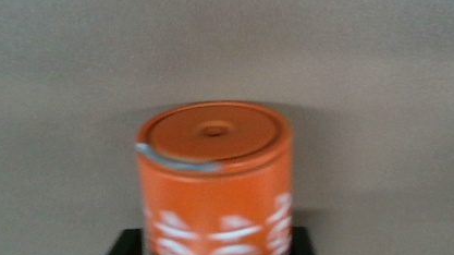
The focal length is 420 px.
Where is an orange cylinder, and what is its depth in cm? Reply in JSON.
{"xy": [215, 158], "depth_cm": 11.3}
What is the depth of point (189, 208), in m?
0.113
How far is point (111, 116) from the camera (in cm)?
14.6
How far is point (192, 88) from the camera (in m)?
0.142
